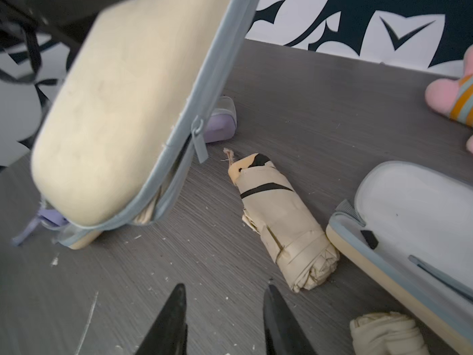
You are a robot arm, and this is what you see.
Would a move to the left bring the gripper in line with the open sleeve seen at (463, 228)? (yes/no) no
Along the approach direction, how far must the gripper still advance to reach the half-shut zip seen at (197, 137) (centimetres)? 4.5 centimetres ahead.
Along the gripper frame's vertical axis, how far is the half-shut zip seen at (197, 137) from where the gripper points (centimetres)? The gripper's vertical error to the half-shut zip seen at (197, 137), expressed in its own frame, is 4.9 centimetres up.
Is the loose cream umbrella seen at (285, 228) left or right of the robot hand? Right, that's it.
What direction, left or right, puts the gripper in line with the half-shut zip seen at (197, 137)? Left, as far as I can tell.
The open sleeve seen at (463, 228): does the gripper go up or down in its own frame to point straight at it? In the gripper frame, the vertical direction toward the open sleeve seen at (463, 228) is down.
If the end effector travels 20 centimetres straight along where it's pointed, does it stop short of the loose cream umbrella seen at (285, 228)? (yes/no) no
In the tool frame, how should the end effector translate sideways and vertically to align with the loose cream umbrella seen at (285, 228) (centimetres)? You'd move 5.4 centimetres to the right and 7.2 centimetres down.
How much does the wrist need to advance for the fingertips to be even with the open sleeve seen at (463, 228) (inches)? Roughly 5.1 inches ahead of the tips.
